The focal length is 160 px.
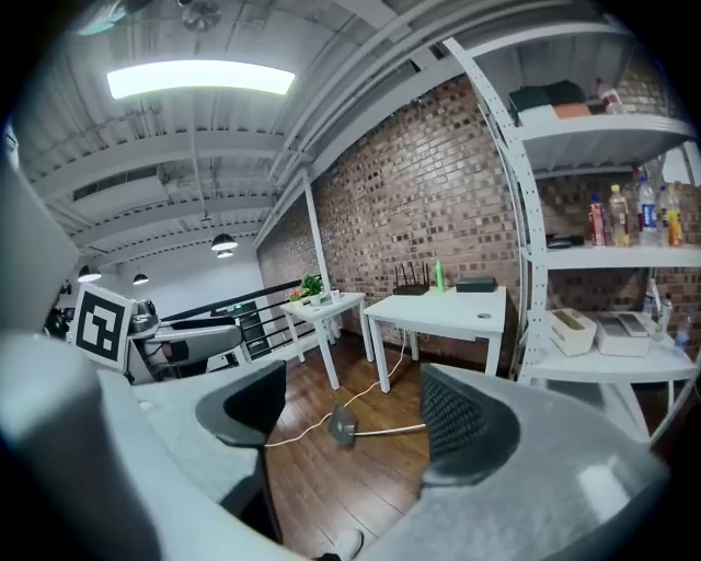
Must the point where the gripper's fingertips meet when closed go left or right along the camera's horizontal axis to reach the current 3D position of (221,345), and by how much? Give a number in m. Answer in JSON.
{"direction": "left", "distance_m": 0.128}

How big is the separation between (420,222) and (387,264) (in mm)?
519

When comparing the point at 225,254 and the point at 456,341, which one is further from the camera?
the point at 225,254

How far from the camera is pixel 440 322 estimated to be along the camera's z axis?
0.72 m

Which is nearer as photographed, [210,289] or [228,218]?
[228,218]

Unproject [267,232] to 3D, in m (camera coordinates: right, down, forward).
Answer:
(-2.435, -1.501, 4.377)

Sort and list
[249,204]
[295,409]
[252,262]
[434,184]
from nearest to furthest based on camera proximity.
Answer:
[434,184] → [295,409] → [249,204] → [252,262]

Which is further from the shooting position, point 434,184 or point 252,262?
point 252,262

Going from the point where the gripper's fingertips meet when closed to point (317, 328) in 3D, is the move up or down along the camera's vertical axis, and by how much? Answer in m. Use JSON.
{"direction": "down", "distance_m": 0.290}

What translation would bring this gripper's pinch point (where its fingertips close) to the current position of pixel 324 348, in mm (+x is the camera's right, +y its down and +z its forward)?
(-217, 479, 1198)

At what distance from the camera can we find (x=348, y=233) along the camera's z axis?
192.5 cm

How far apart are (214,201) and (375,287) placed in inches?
141.75

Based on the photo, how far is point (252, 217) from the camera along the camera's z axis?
14.249ft

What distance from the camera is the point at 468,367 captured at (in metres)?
1.18

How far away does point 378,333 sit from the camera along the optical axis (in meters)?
1.13

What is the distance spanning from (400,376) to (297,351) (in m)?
1.25

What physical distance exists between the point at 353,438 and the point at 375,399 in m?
0.39

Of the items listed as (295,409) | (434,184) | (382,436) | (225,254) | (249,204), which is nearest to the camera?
(382,436)

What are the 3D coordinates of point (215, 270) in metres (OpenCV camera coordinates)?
(-4.622, -0.493, 4.659)

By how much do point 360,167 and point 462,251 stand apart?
130.4cm

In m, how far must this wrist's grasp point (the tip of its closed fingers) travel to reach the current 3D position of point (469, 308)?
0.90

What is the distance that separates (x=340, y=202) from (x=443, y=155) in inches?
49.13

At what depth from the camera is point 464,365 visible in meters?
1.20

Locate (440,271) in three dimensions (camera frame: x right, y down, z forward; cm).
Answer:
(61.9, -9.4, 106.8)

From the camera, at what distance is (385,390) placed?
3.989ft

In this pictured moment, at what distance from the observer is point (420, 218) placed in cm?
124.2

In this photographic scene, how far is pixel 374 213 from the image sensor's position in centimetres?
157.0
